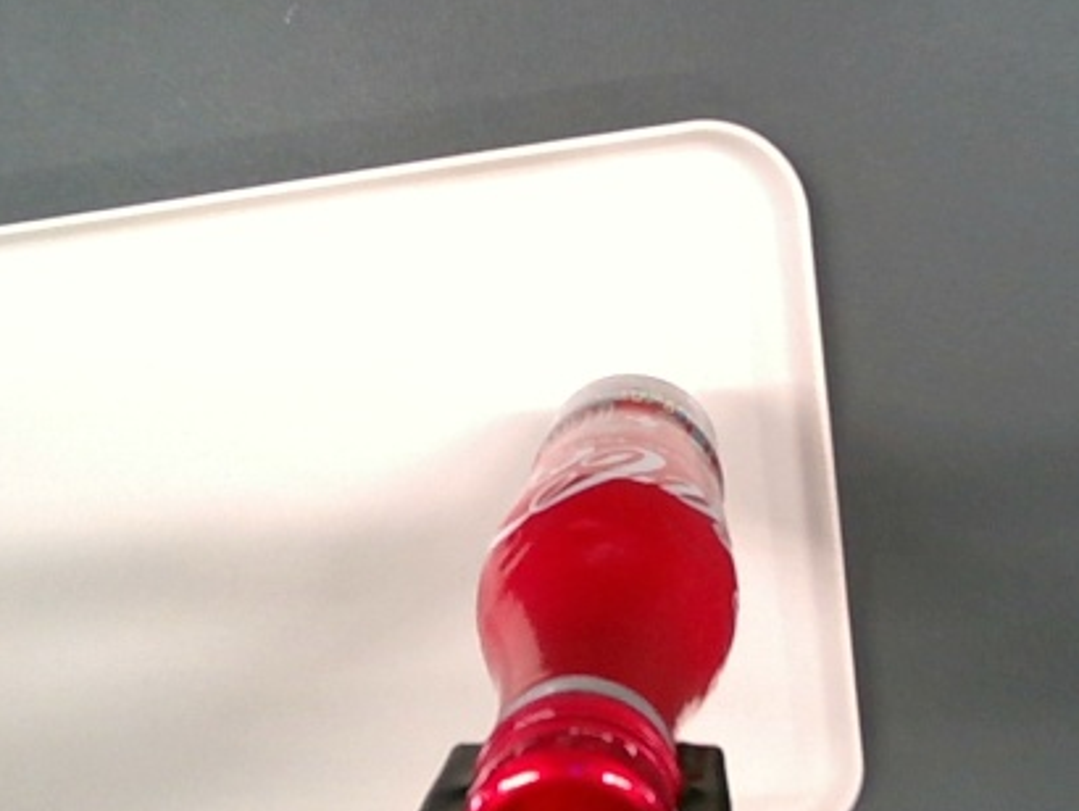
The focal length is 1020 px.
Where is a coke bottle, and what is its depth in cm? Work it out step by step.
Pixel: (609, 570)
Edges: (482, 649), (719, 664)
Size in the image = sqrt((719 - 482)**2 + (664 - 649)**2) = 237 px
True size ~ 4.1 cm
Depth = focal length * true size / size in the image = 1020 * 4.1 / 237 = 17.6 cm
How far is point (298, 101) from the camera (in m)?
0.352
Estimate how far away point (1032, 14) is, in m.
0.333
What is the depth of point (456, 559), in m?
0.381
